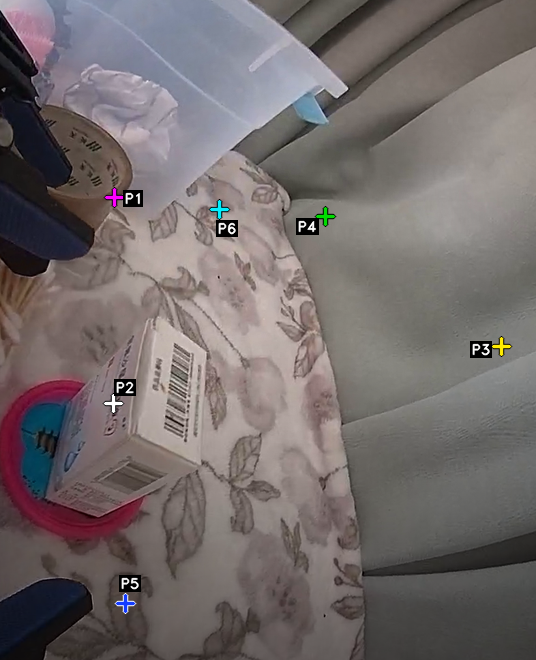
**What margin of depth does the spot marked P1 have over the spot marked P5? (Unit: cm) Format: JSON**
{"estimate_cm": 4.9}

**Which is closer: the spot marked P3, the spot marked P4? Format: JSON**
{"estimate": "spot marked P3"}

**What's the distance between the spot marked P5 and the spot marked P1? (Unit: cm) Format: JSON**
{"estimate_cm": 18.4}

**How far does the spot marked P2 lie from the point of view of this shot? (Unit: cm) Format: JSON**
{"estimate_cm": 12.0}

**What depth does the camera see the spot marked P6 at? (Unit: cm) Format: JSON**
{"estimate_cm": 37.4}

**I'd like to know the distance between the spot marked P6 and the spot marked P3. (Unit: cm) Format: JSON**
{"estimate_cm": 26.0}

